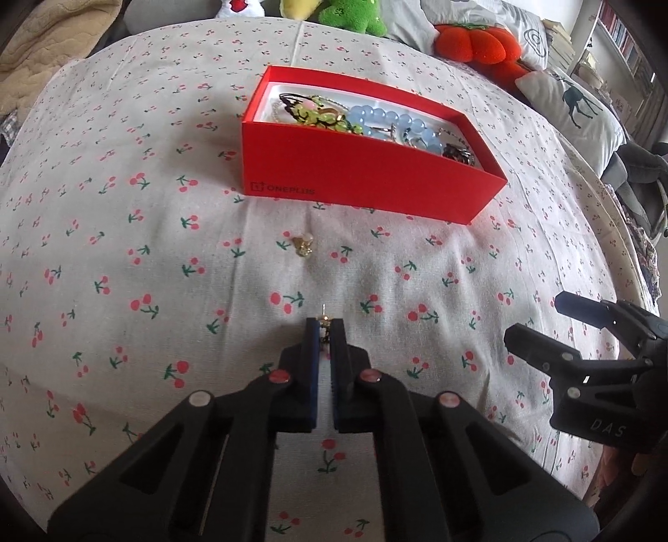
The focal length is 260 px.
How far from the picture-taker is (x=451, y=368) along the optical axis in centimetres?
12.3

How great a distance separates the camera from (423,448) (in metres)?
0.048

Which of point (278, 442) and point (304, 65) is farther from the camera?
point (304, 65)

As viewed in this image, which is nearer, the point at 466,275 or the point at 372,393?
the point at 372,393

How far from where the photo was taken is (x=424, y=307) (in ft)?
0.466

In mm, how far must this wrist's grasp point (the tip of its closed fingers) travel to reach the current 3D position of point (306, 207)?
77

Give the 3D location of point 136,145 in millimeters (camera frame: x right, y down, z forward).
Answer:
(-152, -96, 152)

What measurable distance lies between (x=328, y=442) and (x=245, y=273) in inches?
3.67

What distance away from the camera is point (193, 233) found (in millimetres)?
130

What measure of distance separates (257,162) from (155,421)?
0.145 metres

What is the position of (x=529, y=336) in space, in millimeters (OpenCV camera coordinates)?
(114, 41, 104)

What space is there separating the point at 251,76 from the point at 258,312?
0.860ft

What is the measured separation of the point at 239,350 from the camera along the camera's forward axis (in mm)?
110

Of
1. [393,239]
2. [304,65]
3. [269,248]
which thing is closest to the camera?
[269,248]

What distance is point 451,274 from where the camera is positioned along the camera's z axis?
155 millimetres

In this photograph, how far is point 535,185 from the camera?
0.258 meters

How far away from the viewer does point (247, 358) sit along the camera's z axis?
109 millimetres

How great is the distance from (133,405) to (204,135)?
18.8 centimetres

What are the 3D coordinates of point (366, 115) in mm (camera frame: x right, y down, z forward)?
(31, -107, 163)

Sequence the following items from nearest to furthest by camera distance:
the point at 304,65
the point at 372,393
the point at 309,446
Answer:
the point at 372,393
the point at 309,446
the point at 304,65

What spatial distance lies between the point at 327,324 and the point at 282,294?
2.8cm

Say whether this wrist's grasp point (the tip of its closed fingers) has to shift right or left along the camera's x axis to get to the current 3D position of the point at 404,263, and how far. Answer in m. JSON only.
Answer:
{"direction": "right", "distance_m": 0.050}

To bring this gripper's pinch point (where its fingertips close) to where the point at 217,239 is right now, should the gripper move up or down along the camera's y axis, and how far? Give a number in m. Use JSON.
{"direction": "up", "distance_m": 0.048}

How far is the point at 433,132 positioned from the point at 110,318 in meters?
0.251

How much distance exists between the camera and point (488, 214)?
0.196 meters

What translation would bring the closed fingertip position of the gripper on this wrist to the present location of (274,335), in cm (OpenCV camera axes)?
(-2.3, 0.0, -1.3)

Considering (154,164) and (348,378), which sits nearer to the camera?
(348,378)
